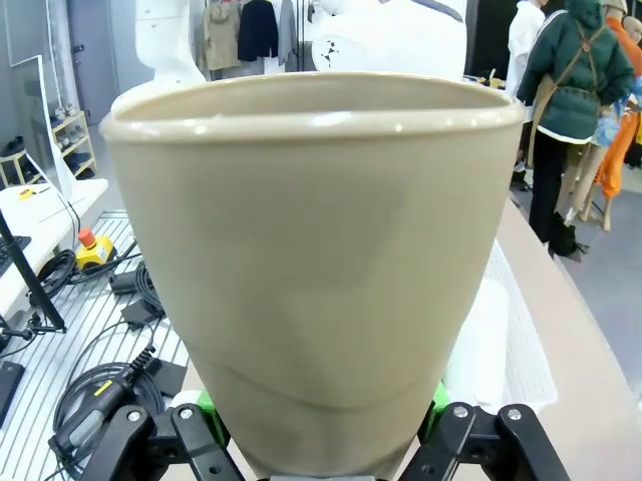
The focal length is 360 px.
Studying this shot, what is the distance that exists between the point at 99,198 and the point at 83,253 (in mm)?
322

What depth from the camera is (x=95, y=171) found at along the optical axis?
2977 millimetres

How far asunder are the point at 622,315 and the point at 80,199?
104.19 inches

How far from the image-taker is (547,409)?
1.184 feet

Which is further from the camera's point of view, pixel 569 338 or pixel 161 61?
pixel 161 61

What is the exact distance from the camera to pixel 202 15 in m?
3.04

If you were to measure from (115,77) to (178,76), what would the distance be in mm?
3861

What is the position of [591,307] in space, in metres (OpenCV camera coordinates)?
(1.537, 0.307, 1.662)

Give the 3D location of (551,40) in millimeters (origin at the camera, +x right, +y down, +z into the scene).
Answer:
(1064, -992, 1240)

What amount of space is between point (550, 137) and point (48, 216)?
2.14m

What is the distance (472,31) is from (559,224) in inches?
106.25

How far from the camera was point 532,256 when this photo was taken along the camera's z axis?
1.971 ft

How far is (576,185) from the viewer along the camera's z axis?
1.89 meters

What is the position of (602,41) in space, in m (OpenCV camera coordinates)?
(1.348, -1.022, 1.143)

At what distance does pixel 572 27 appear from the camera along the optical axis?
114.5 cm

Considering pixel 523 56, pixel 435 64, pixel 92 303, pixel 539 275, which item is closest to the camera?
pixel 435 64

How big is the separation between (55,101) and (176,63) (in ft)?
10.23

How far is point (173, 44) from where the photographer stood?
1.858 ft

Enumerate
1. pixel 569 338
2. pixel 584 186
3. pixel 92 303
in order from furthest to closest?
pixel 584 186 → pixel 92 303 → pixel 569 338

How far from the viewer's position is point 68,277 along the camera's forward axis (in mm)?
684

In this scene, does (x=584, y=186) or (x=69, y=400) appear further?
(x=584, y=186)

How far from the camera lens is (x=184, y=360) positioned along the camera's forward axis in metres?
0.58

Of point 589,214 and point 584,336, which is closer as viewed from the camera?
point 584,336
